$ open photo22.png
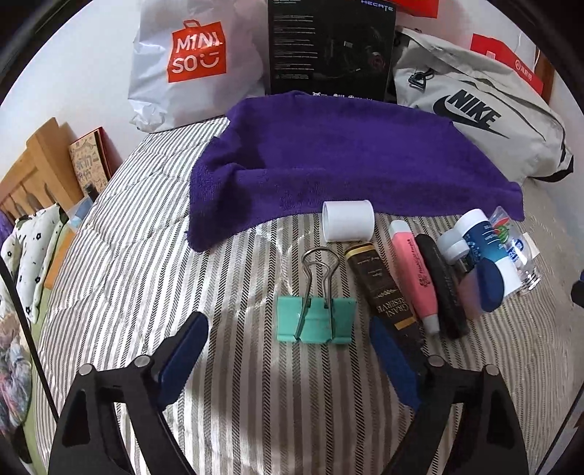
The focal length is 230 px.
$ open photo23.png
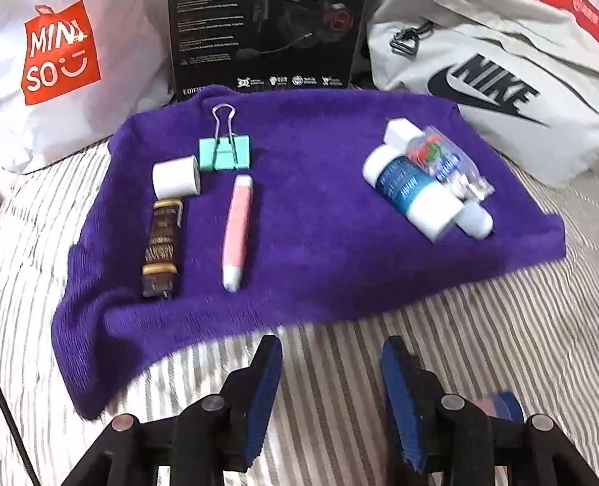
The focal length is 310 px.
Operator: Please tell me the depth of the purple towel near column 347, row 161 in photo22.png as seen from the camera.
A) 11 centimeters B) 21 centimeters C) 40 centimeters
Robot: B
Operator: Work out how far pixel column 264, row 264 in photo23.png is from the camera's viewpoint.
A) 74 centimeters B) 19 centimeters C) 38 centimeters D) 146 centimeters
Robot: B
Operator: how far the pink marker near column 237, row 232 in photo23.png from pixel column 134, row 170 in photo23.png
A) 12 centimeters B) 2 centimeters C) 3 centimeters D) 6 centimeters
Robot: A
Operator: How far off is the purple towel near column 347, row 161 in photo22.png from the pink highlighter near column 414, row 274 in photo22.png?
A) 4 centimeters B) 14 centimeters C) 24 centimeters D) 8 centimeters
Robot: B
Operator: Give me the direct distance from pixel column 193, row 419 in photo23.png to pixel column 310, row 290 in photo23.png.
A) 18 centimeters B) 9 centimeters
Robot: B
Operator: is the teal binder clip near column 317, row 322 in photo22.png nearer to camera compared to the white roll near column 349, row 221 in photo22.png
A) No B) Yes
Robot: B
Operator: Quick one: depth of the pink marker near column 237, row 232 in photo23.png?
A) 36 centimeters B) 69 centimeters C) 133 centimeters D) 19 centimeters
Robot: D
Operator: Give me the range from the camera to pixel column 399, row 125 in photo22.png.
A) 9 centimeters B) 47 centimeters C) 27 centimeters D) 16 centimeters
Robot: C
